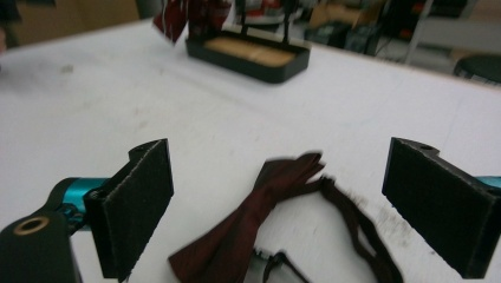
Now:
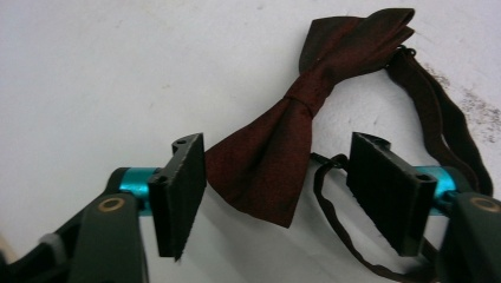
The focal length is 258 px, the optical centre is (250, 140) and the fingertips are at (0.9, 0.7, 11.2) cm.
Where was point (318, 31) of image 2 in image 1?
[267, 167]
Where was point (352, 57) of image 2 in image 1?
[284, 181]
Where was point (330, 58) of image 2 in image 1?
[270, 182]
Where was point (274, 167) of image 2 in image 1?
[225, 255]
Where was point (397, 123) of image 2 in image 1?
[331, 231]
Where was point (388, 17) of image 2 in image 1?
[305, 157]
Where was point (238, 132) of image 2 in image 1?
[203, 234]
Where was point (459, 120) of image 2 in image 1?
[371, 227]
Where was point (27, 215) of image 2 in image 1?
out of view
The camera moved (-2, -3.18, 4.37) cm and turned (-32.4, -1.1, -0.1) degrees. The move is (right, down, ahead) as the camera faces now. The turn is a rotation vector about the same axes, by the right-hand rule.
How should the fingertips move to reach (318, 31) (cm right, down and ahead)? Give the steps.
In image 1: (267, 167)
Lens distortion: small
Corrected for the turn = (267, 167) rotated by (32.4, 1.1, 0.1) degrees = (274, 12)
Shift in x = 274 - 318 = -44 px
Pixels from centre = 274 - 250 = 24 px
Depth = (focal length * move right - pixels from centre * move ahead) / shift = (258 * (-2) - 24 * 4.37) / (-44) = (-516 - 104.88) / (-44) = -620.88 / (-44) = 14.1 cm
Right of the camera = (x - centre x) * depth / focal length = (318 - 250) * 14.1 / 258 = 3.7 cm
Down from the camera = (y - centre y) * depth / focal length = (31 - 140) * 14.1 / 258 = -6.0 cm
From the fingertips = (right, down, depth) - fingertips = (3.7, -6.0, 14.1) - (0.9, 0.7, 11.2) = (2.8, -6.7, 2.9) cm
Between the fingers? no
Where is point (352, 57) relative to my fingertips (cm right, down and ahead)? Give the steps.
In image 1: (284, 181)
Lens distortion: small
Corrected for the turn = (284, 181) rotated by (32.4, 1.1, 0.1) degrees = (292, 28)
Shift in x = 292 - 352 = -60 px
Pixels from centre = 292 - 250 = 42 px
Depth = (focal length * move right - pixels from centre * move ahead) / shift = (258 * (-2) - 42 * 4.37) / (-60) = (-516 - 183.54) / (-60) = -699.54 / (-60) = 11.7 cm
Right of the camera = (x - centre x) * depth / focal length = (352 - 250) * 11.7 / 258 = 4.6 cm
Down from the camera = (y - centre y) * depth / focal length = (57 - 140) * 11.7 / 258 = -3.8 cm
From the fingertips = (right, down, depth) - fingertips = (4.6, -3.8, 11.7) - (0.9, 0.7, 11.2) = (3.7, -4.5, 0.5) cm
Between the fingers? no
